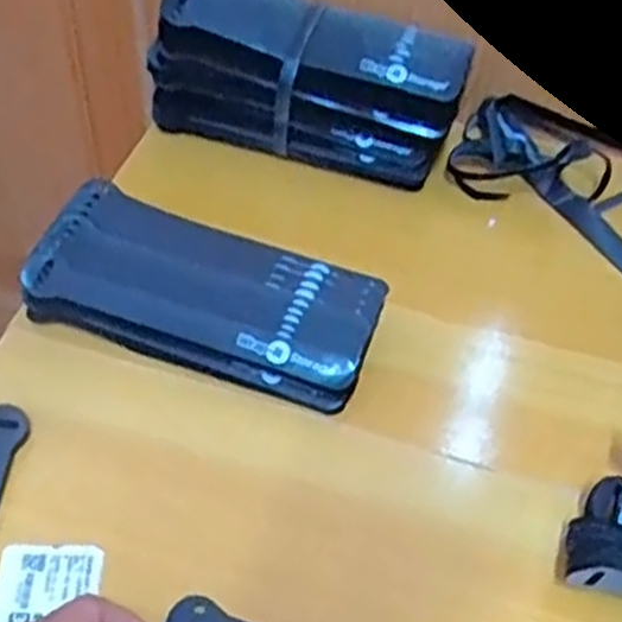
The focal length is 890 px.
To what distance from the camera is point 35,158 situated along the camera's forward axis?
0.94 meters

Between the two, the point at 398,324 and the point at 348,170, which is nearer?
the point at 398,324

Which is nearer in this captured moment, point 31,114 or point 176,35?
point 176,35

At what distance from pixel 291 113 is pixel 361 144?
52 millimetres

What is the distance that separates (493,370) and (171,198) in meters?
0.28

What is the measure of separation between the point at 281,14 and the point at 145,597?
396 millimetres

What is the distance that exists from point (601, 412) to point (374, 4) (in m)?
0.32

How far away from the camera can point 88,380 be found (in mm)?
508

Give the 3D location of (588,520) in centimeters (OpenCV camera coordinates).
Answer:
(13.7, 10.4, 44.4)

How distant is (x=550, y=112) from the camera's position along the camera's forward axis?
0.66 m

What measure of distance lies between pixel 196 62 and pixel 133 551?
33.7cm

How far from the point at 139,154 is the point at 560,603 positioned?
425 millimetres

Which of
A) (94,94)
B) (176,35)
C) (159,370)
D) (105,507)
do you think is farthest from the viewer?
(94,94)

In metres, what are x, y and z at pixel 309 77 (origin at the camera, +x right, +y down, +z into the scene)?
(-0.001, -0.153, 0.590)

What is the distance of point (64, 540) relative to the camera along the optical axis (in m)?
0.44

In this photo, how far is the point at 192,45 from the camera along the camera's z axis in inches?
23.64

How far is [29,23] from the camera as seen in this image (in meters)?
0.82

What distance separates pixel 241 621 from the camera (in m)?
0.42

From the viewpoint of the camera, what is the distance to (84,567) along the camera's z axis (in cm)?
42.9

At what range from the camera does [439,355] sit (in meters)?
0.55

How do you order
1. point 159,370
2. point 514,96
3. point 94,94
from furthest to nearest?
point 94,94
point 514,96
point 159,370

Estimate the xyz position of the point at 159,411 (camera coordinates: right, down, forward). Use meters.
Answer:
(-0.085, 0.056, 0.495)
